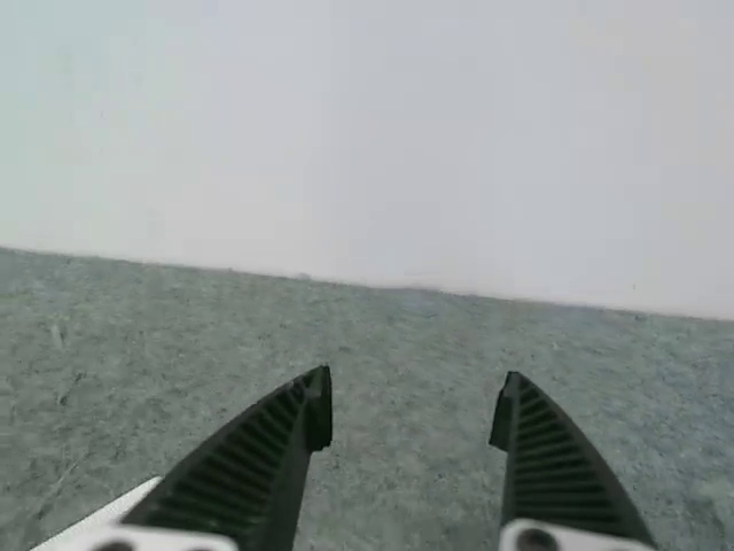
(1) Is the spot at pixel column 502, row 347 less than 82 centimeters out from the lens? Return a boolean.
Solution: true
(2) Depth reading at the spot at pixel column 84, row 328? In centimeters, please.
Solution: about 40.0 centimeters
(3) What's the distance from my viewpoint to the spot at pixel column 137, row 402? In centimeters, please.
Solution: about 34.9 centimeters
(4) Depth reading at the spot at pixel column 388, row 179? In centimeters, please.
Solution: about 45.5 centimeters
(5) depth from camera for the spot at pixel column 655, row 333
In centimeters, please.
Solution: about 49.2 centimeters
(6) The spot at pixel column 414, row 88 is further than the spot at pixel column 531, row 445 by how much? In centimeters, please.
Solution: about 31.5 centimeters
